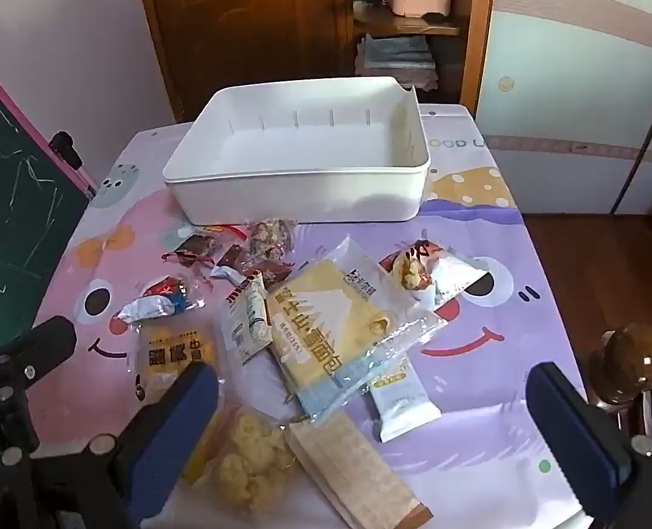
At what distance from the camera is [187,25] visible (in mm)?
1356

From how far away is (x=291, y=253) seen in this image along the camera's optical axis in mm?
423

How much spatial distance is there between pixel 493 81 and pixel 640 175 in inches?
32.55

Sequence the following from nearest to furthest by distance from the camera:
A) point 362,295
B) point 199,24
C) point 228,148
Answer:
point 362,295 → point 228,148 → point 199,24

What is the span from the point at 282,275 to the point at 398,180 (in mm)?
162

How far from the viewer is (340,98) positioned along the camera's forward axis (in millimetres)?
556

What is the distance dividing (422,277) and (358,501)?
199 mm

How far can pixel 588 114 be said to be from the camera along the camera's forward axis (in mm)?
942

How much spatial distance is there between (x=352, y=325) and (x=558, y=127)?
44.44 inches

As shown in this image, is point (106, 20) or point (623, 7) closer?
point (623, 7)

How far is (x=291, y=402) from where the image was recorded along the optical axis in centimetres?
32.2

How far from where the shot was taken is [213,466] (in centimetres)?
25.6

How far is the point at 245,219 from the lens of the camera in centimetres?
45.7

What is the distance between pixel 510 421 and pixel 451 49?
1079mm

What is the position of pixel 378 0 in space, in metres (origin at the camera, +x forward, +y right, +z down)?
(1.062, 0.153, -0.920)

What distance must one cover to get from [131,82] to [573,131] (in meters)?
1.73

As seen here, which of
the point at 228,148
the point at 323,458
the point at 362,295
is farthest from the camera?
the point at 228,148

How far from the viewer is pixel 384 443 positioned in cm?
28.8

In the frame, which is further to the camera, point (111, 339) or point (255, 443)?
point (111, 339)

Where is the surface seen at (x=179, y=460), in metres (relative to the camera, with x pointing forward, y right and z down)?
(0.084, -0.040, 0.052)

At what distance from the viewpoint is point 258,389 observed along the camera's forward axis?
0.33 meters

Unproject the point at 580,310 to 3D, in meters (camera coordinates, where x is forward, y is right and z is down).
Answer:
(1.062, 0.863, 0.165)

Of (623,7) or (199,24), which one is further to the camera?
(199,24)
